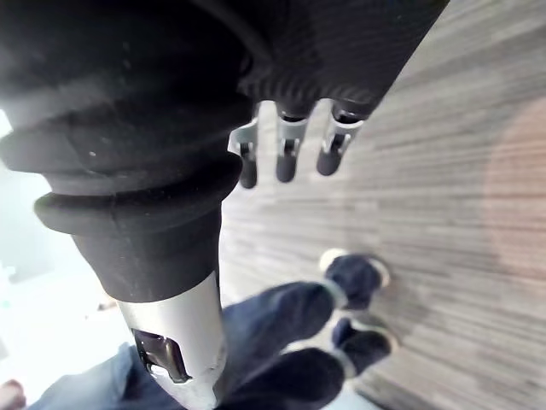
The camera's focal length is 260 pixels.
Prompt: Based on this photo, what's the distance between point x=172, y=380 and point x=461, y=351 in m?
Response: 0.862

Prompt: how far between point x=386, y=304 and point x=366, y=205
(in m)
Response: 0.323

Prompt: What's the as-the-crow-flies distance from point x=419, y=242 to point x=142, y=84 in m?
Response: 0.760

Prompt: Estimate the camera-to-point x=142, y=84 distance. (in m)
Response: 0.046

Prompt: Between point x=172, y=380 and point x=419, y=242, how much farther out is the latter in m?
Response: 0.596

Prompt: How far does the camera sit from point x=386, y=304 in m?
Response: 0.811

